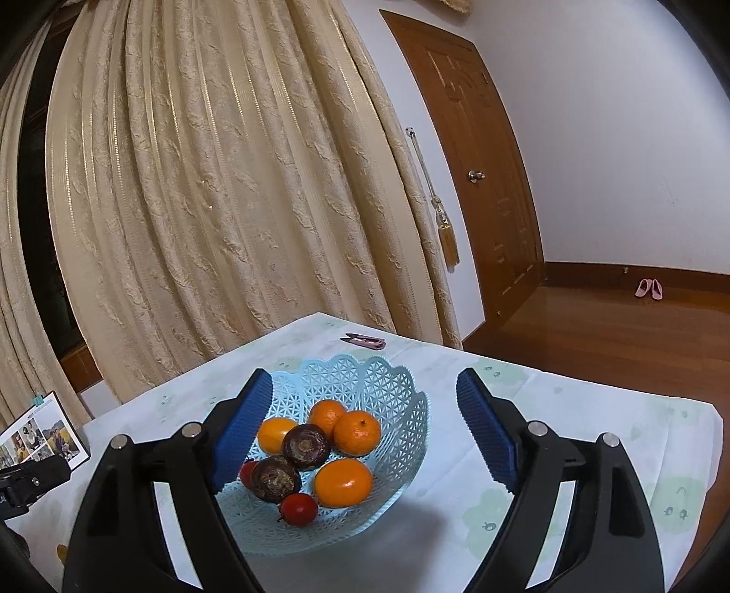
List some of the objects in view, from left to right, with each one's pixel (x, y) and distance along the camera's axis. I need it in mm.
1. red tomato: [245, 473], 190 mm
2. orange fruit: [271, 433], 225 mm
3. red tomato: [297, 509], 149 mm
4. orange fruit: [325, 413], 234 mm
5. orange fruit: [339, 483], 157 mm
6. orange fruit: [356, 433], 202 mm
7. light blue plastic basket: [372, 386], 255 mm
8. thread snips: [372, 343], 409 mm
9. curtain tassel: [446, 235], 1217 mm
10. brown wooden door: [474, 131], 1402 mm

